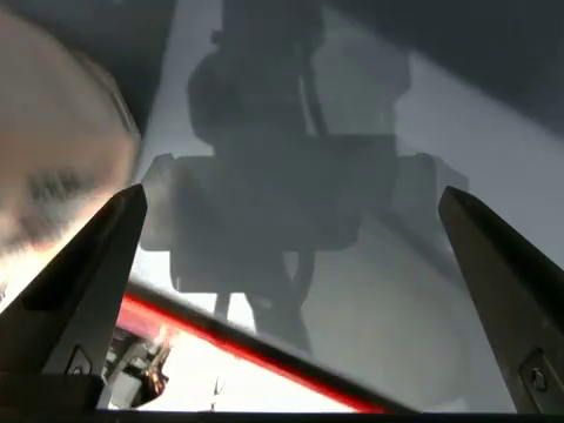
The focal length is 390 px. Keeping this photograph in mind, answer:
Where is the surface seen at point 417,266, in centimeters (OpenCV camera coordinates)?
(5.8, 2.3, 16.8)

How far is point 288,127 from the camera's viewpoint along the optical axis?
15.4 centimetres

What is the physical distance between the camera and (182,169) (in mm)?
153

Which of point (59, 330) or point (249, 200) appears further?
point (249, 200)

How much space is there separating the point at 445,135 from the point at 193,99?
0.104 metres

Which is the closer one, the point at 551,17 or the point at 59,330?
the point at 59,330

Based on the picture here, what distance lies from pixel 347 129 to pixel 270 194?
0.133 feet

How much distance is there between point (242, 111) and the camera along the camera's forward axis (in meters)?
0.152

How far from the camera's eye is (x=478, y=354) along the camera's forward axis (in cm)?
17.6

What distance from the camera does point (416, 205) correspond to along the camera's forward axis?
0.164 m

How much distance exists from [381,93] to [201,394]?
0.500ft

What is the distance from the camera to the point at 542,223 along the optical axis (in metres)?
0.170

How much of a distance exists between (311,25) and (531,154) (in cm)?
10.6

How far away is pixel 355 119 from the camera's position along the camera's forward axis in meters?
0.156

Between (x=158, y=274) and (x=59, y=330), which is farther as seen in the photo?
(x=158, y=274)

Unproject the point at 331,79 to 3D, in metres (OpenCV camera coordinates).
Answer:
(0.020, -0.052, 0.153)

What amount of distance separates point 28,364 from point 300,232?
0.113 m

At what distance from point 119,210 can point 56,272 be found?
0.084 feet

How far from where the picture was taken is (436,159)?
0.162 m

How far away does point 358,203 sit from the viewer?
162 mm

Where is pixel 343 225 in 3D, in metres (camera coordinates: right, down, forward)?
(0.026, 0.006, 0.162)
